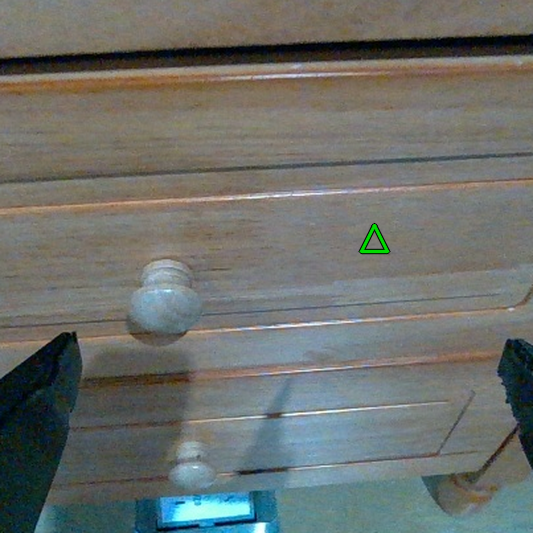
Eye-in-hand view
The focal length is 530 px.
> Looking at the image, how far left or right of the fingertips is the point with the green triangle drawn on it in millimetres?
34 to the right
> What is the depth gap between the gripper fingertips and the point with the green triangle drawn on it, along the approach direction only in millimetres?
70
